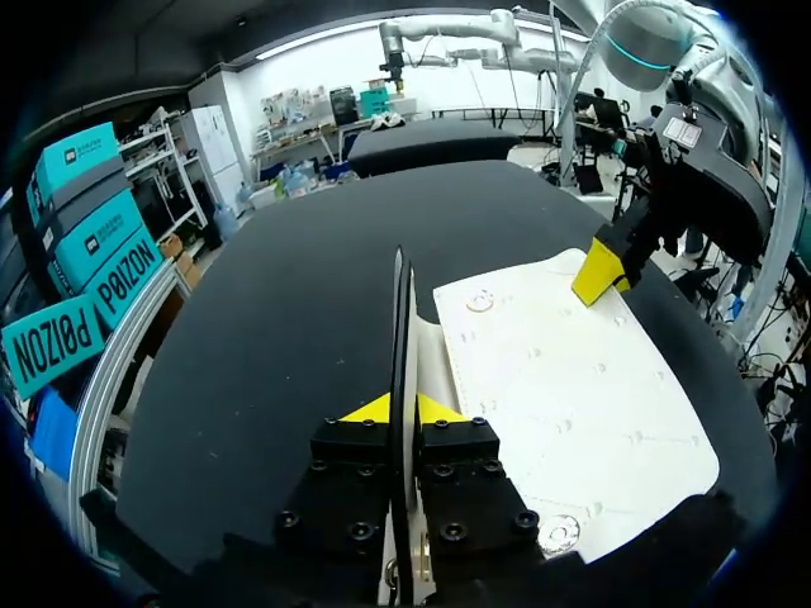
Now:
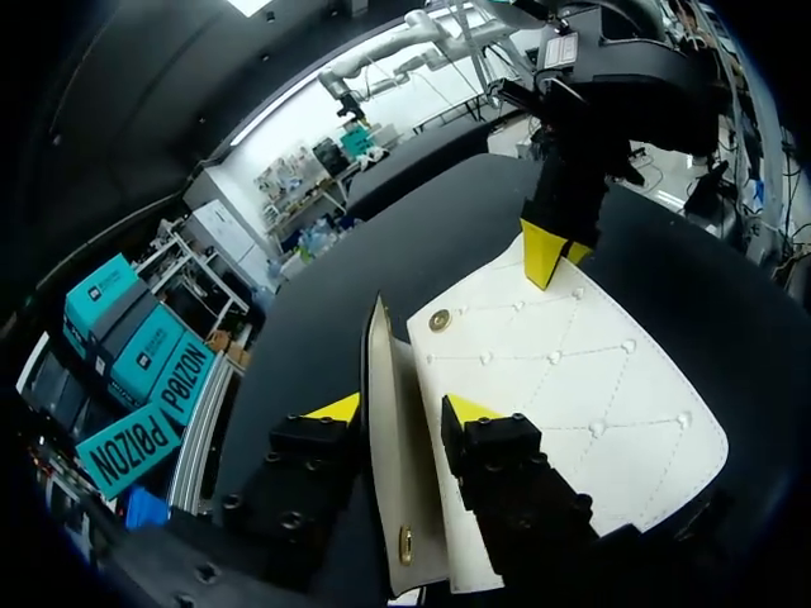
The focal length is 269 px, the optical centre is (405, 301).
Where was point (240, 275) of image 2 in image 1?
[210, 188]
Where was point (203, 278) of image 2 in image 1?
[175, 178]
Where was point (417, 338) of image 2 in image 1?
[448, 311]
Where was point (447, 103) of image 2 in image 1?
[481, 102]
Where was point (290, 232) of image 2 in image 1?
[274, 163]
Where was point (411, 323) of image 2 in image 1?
[439, 293]
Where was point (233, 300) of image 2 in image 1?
[195, 211]
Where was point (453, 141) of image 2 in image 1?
[481, 138]
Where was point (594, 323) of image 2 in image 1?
[628, 354]
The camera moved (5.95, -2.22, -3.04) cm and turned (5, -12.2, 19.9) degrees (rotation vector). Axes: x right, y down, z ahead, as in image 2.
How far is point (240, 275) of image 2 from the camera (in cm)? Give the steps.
Same point in image 1: (210, 188)
Lens distortion: too large to triangulate
Estimated depth ≈ 341.6 cm
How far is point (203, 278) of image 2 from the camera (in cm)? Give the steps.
Same point in image 1: (175, 178)
Lens distortion: too large to triangulate
Estimated depth ≈ 295.1 cm
